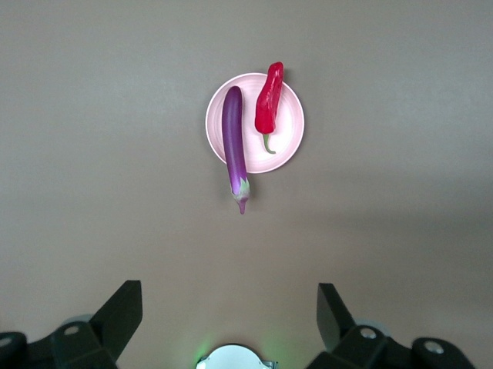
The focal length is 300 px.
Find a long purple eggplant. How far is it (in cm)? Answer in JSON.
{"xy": [233, 100], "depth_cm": 57.0}
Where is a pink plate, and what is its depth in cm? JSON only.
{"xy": [285, 140], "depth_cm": 61.8}
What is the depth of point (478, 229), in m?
0.640
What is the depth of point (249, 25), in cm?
58.9
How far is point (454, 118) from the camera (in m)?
0.600
